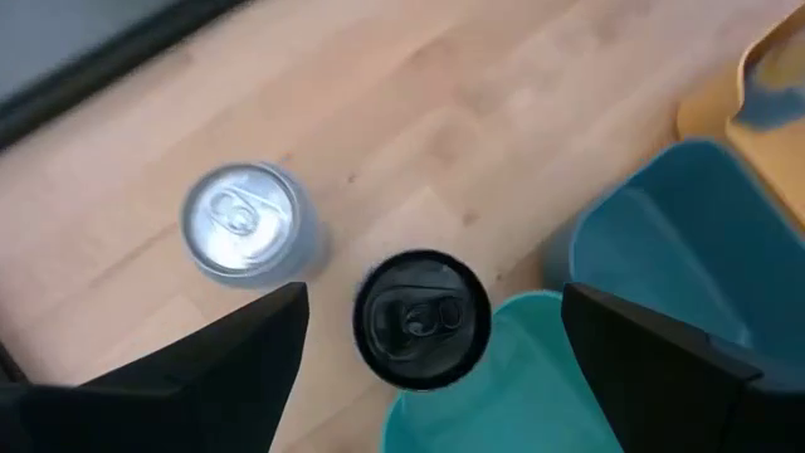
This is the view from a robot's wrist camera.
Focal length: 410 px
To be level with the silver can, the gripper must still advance 8.2 cm.
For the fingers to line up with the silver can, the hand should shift 8.2 cm to the left.
